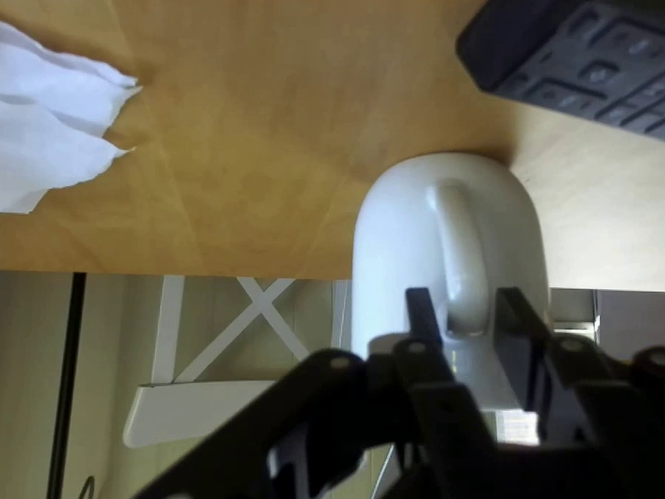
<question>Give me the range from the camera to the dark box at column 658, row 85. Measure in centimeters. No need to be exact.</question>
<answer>The dark box at column 658, row 85 sits about 13 centimeters away.</answer>
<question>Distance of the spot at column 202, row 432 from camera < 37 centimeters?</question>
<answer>no</answer>
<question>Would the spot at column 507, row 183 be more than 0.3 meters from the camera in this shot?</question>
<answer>no</answer>
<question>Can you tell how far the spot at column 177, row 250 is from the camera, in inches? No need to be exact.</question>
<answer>It's about 14 inches away.</answer>
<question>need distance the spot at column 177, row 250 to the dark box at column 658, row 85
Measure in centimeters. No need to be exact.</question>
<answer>Around 30 centimeters, point to point.</answer>
